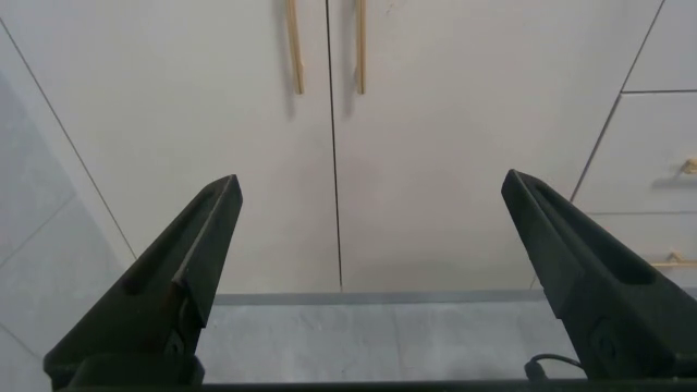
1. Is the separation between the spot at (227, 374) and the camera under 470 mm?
No.
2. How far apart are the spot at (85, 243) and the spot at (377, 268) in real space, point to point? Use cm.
49.2 cm.
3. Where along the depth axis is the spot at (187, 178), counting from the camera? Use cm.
54.0 cm.
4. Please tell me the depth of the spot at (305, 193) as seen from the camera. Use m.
0.561 m.
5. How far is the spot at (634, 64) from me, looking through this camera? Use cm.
44.0 cm.
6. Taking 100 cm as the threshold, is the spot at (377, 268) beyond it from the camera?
No.
